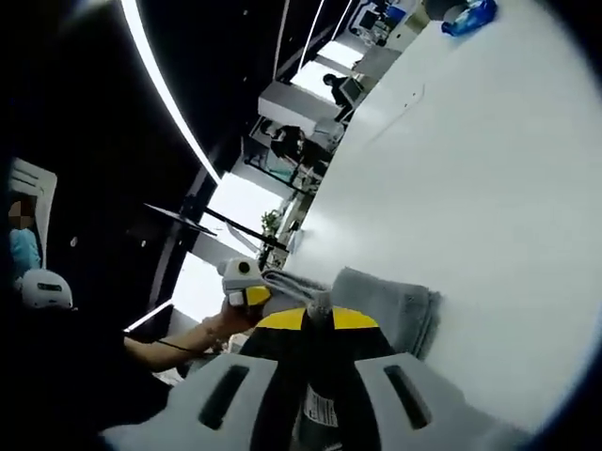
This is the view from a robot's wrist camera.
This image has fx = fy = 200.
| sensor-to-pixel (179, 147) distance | 2.65 metres |
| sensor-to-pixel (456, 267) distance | 0.12 metres |
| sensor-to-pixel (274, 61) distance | 3.52 metres |
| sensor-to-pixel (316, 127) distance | 3.22 metres |
